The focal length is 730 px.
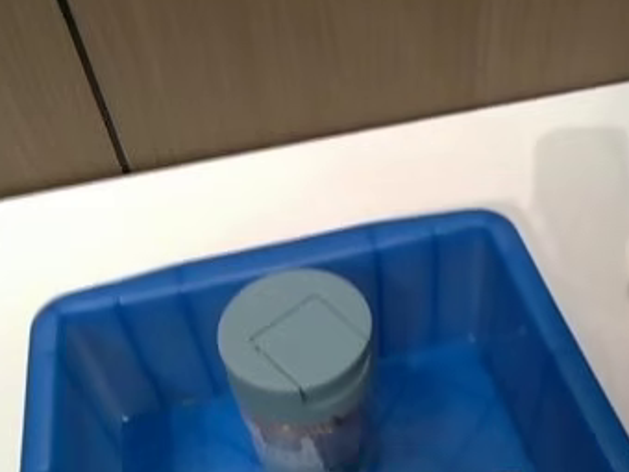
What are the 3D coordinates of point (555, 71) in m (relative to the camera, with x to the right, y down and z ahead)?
(0.146, -0.099, 0.437)

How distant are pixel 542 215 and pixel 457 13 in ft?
0.394

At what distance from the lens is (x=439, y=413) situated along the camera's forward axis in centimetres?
28.5

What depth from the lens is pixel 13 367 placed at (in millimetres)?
330

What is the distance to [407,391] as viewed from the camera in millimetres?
293

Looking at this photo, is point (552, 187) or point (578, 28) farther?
point (578, 28)

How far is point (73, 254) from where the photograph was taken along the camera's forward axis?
379 millimetres

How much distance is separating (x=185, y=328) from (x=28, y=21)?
18.0cm

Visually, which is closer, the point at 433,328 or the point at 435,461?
the point at 435,461

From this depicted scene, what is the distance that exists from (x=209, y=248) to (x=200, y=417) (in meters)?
0.105

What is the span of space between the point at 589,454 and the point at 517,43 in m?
0.276

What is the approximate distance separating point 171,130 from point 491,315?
0.704 ft

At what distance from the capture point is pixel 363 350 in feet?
0.699

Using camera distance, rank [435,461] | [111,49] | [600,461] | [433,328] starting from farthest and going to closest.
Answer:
[111,49] > [433,328] > [435,461] > [600,461]

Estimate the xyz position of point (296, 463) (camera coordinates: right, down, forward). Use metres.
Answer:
(-0.006, 0.074, 0.233)

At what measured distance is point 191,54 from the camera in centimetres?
38.2

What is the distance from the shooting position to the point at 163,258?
14.60 inches

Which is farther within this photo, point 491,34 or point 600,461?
point 491,34

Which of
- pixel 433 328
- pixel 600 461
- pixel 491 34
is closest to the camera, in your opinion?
pixel 600 461

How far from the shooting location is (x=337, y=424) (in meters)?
0.223

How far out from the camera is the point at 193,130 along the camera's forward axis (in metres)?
0.412

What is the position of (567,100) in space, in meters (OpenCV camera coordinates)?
(0.155, -0.083, 0.443)

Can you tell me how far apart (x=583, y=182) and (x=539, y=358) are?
181 mm
